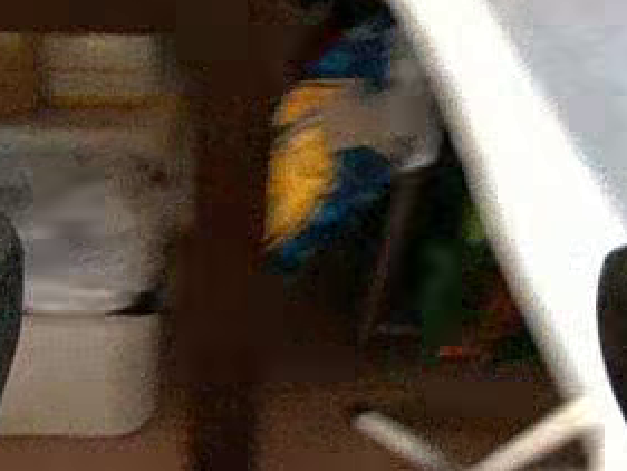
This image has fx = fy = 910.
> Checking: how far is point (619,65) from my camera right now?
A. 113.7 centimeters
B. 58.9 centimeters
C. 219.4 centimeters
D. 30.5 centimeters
D
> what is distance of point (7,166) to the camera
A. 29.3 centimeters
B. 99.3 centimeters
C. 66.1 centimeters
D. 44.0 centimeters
B
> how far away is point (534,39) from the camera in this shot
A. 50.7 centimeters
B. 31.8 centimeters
B
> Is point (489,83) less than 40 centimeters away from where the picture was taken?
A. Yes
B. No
A
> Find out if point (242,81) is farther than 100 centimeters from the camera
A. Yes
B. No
B
